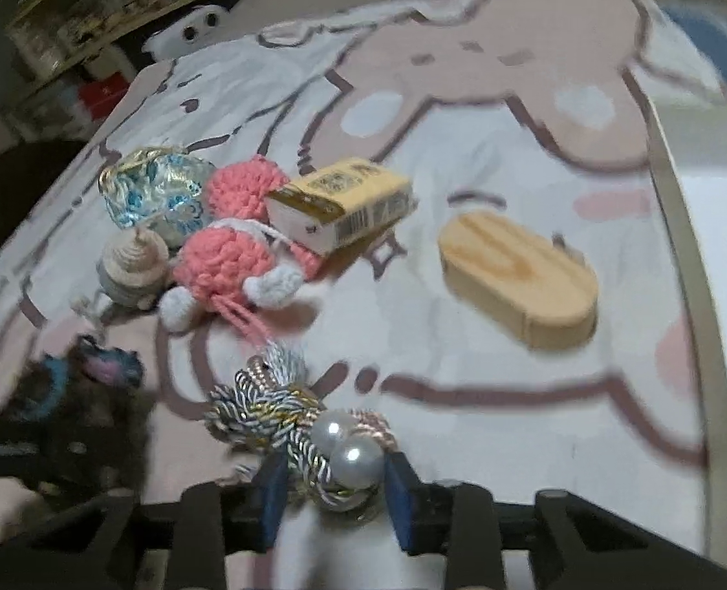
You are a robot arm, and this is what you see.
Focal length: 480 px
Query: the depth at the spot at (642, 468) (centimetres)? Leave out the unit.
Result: 16.0
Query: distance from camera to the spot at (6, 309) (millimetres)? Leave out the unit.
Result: 355
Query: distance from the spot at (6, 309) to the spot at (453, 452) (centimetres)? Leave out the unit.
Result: 40.6
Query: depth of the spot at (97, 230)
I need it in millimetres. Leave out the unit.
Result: 396
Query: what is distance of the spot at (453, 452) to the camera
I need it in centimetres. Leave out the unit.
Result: 19.2
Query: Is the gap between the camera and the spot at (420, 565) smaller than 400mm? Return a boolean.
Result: True
